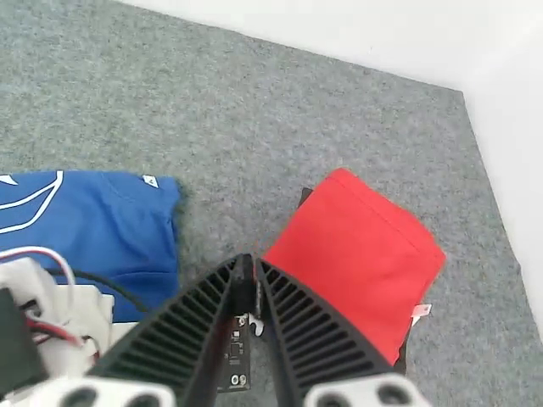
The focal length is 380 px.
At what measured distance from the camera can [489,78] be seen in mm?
577

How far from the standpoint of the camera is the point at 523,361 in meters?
0.425

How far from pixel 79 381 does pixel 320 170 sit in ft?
1.310

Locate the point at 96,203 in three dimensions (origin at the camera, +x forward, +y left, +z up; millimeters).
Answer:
(353, 158, -3)

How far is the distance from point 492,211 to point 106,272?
47.6 centimetres

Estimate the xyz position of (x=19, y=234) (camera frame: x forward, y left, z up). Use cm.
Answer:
(32.2, 20.8, -2.9)

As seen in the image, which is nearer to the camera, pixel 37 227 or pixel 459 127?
pixel 37 227

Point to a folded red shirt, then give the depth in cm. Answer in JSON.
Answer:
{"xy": [356, 246], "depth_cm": 35.7}

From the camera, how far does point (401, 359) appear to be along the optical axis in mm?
328

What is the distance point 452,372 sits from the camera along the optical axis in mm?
393

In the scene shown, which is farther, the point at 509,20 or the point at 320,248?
the point at 509,20

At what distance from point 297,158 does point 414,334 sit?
228 millimetres

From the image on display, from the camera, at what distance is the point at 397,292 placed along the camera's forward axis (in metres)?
0.347

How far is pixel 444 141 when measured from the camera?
1.795ft

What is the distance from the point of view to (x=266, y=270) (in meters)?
0.126

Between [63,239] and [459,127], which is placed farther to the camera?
[459,127]

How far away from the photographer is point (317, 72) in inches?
20.77

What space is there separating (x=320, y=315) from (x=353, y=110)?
45.6cm
